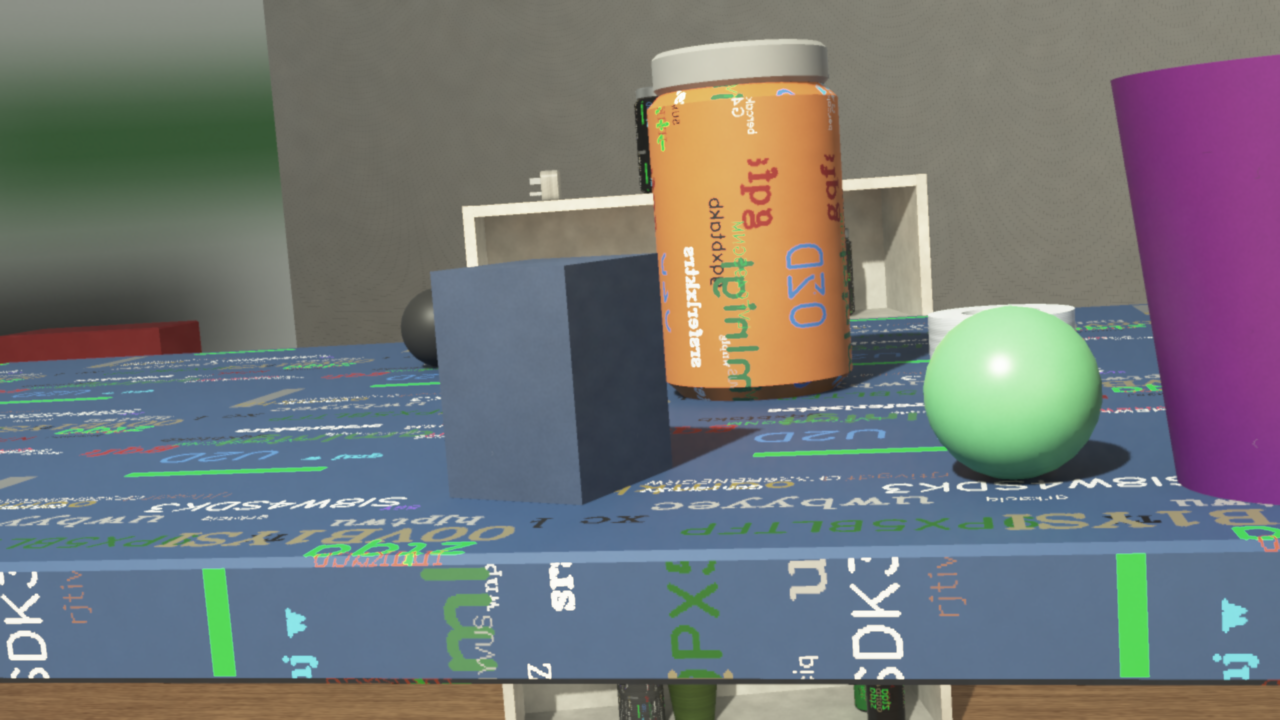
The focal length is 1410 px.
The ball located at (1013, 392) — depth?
33 cm
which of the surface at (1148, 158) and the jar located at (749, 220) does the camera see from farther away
The jar located at (749, 220)
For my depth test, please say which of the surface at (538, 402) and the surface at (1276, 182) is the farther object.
The surface at (538, 402)
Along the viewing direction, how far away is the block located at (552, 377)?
35 cm
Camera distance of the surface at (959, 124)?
349 cm
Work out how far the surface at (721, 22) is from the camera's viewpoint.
394 cm
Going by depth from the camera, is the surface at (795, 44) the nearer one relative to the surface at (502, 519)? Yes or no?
No
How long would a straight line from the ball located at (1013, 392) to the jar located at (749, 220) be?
19 cm
